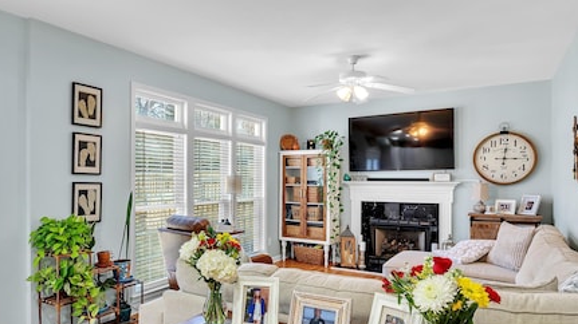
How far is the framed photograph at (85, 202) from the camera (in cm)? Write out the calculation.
Endpoints: (89, 182), (89, 222)
Actual size ≈ 38.1 cm
Size in the image = 222 - 182 = 40 px
Focal length ≈ 400 px
Distance from the camera = focal length · actual size / size in the image = 400 · 38.1 / 40 = 381.0 cm
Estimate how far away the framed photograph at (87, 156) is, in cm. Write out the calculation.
Endpoints: (86, 133), (86, 175)
Actual size ≈ 39.0 cm
Size in the image = 175 - 133 = 42 px
Distance from the camera = focal length · actual size / size in the image = 400 · 39.0 / 42 = 371.4 cm
